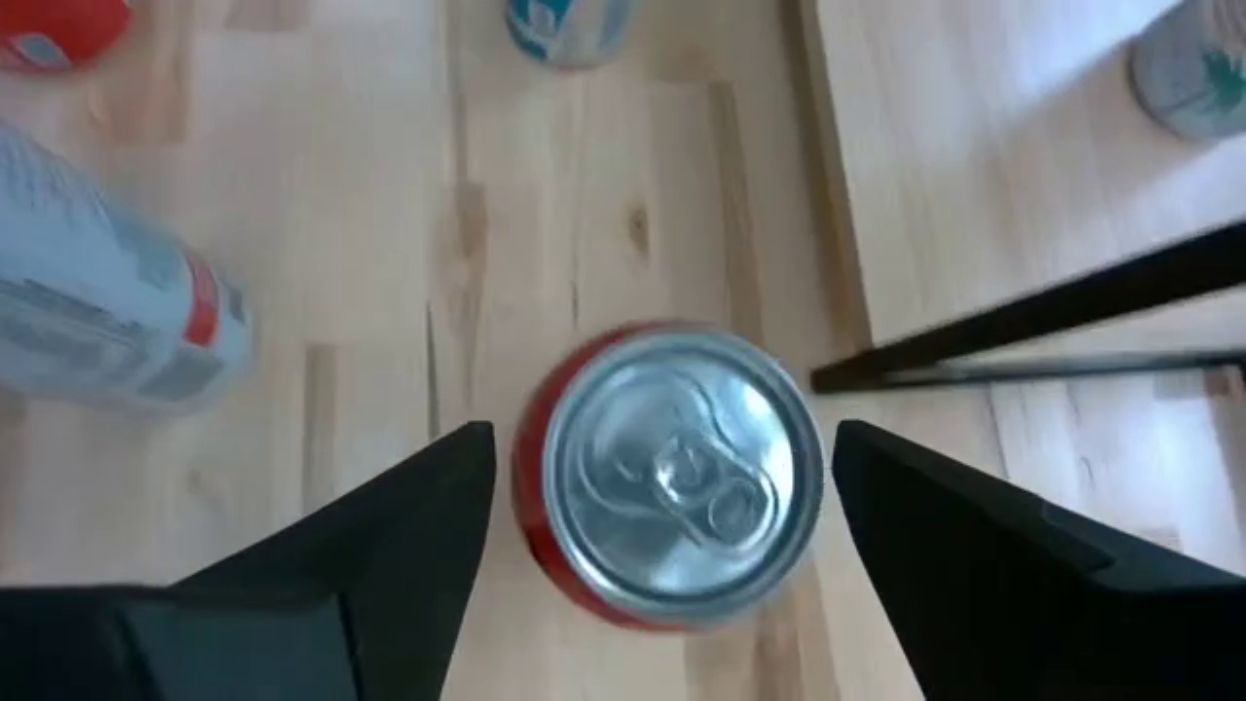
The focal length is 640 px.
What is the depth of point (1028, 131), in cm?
23.9
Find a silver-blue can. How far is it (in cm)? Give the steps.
Pixel: (569, 32)
Edge pixels: (513, 34), (623, 34)
Apparent size = 623 - 513 = 110 px
True size ≈ 4.5 cm
Distance = focal length · true size / apparent size = 640 · 4.5 / 110 = 26.2 cm
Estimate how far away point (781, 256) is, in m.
0.26
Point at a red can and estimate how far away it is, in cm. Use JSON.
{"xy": [59, 32], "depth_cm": 21.5}
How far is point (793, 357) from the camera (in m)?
0.26
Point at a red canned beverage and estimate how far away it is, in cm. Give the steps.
Pixel: (668, 464)
Edge pixels: (668, 324), (668, 629)
Apparent size = 629 - 324 = 305 px
True size ≈ 5.6 cm
Distance = focal length · true size / apparent size = 640 · 5.6 / 305 = 11.8 cm
